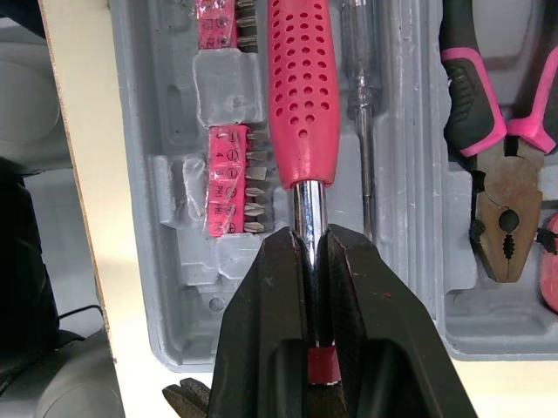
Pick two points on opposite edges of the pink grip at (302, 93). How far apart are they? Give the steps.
Actual span ≈ 2.1 cm
Edges: (270, 94), (338, 92)
Span in pixels = √((338 - 270)² + (94 - 92)²) = 68 px
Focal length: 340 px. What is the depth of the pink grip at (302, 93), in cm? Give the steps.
Depth = focal length · actual span / span in pixels = 340 · 2.1 / 68 = 10.5 cm
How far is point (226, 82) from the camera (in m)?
0.14
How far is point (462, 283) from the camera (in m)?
0.15
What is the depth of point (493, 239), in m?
0.14
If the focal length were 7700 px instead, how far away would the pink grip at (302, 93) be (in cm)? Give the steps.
Depth = focal length · actual span / span in pixels = 7700 · 2.1 / 68 = 237.8 cm
